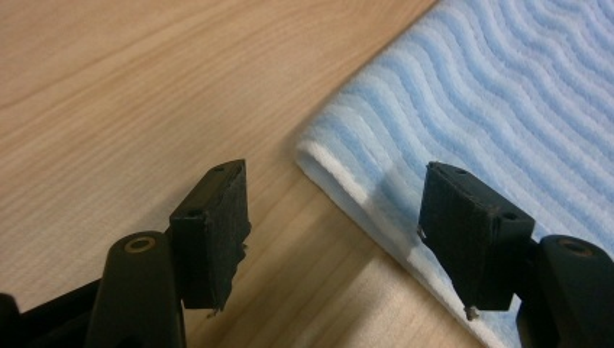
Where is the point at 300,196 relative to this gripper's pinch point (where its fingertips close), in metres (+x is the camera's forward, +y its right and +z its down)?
(0.008, -0.012, 0.001)

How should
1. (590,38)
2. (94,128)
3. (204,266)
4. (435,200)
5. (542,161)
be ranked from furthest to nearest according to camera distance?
(590,38)
(542,161)
(94,128)
(435,200)
(204,266)

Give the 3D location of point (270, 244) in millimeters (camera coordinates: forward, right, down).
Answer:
(115, -14, 26)

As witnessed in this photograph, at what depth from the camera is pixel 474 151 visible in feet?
0.453

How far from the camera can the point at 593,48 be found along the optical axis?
168mm

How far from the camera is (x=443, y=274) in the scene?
11.7 cm

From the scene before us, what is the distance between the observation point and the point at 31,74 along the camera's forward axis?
0.119m

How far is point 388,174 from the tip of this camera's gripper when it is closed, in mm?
27

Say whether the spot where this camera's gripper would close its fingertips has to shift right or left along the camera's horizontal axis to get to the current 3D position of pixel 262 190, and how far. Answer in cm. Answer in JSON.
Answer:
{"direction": "left", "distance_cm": 2.6}

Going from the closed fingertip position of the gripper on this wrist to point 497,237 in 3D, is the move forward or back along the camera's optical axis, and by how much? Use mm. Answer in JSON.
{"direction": "back", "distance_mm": 46}

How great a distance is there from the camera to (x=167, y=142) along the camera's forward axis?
119 millimetres

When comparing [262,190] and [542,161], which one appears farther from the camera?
[542,161]

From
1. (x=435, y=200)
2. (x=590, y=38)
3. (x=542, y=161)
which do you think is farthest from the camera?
(x=590, y=38)

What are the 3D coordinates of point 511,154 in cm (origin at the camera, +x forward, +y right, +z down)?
(14.1, 9.2, -0.9)

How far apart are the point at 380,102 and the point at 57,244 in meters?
0.129

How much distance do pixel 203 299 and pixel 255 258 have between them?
42 mm

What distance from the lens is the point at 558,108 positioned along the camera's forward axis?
153 millimetres

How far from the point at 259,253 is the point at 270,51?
86 mm

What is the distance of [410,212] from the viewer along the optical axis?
0.403 ft

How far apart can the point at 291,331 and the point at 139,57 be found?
0.398 ft

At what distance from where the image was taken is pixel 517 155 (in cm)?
14.1

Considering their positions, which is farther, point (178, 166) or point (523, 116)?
point (523, 116)

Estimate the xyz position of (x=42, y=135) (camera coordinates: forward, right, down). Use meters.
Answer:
(0.113, -0.096, -0.014)

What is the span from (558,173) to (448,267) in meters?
0.099

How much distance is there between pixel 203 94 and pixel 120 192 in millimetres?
48

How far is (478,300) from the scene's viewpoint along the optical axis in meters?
0.072
